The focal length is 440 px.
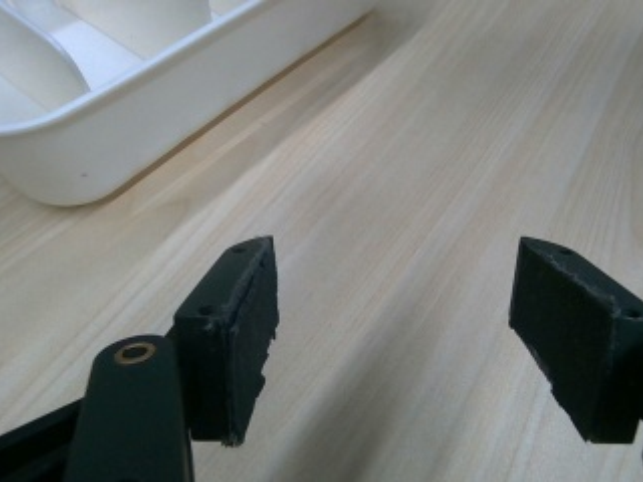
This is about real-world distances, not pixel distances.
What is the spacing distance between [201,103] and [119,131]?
0.038 metres

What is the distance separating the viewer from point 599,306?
0.069m

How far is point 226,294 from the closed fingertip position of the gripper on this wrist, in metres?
0.050

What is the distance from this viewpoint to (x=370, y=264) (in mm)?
170

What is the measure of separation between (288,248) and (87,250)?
0.245 feet

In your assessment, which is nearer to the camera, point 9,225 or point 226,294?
point 226,294

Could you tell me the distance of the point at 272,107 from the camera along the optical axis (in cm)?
21.2

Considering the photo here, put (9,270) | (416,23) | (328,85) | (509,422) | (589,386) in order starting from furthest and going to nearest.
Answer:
(416,23), (328,85), (9,270), (509,422), (589,386)

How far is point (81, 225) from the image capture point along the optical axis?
176 millimetres

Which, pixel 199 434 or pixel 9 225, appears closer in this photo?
pixel 199 434

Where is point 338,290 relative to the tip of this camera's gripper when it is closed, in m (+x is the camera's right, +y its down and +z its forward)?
(-0.012, 0.011, 0.052)

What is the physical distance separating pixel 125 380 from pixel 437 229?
0.459ft

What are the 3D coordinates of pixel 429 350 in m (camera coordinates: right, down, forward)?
(0.038, 0.039, 0.152)

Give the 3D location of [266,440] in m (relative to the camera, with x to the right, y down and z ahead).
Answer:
(-0.017, 0.062, 0.137)

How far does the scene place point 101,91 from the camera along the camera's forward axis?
0.460 feet

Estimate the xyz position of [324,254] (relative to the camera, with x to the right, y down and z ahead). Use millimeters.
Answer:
(2, 5, 172)

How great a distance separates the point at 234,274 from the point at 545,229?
0.485 feet

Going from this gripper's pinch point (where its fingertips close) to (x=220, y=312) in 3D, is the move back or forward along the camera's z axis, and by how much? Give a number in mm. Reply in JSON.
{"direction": "back", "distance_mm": 40}

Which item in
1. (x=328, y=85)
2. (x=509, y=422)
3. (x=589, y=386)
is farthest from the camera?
(x=328, y=85)

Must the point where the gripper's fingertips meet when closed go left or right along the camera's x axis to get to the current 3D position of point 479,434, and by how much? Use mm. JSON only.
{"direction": "right", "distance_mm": 32}

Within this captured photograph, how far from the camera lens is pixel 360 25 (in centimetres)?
25.0

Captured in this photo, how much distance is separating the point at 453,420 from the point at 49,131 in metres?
0.155

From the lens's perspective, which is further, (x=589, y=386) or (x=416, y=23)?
(x=416, y=23)

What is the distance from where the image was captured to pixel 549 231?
0.179 meters

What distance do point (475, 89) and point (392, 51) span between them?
1.99 inches

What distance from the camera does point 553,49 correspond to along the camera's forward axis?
9.67 inches

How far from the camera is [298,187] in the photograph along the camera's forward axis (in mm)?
188
